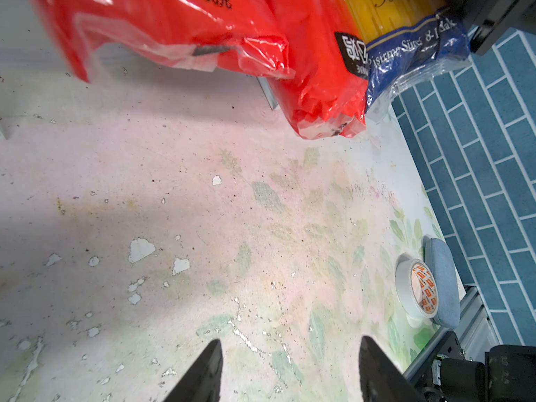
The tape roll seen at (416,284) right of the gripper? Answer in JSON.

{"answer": true}

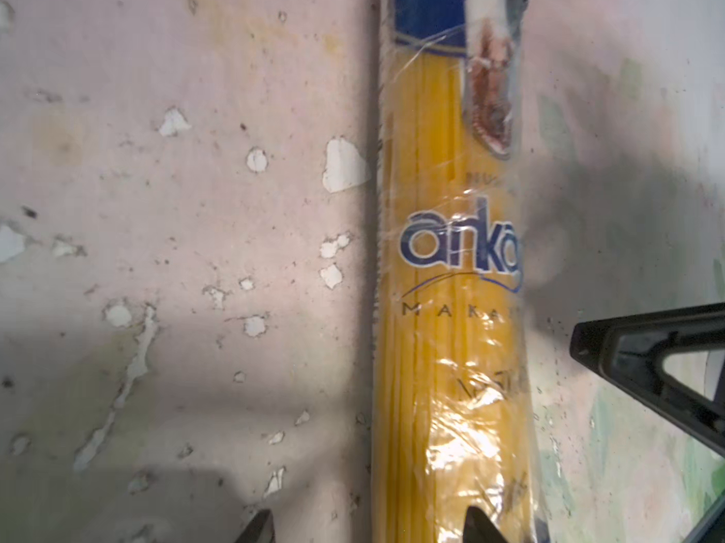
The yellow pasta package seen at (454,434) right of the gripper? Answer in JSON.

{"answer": true}

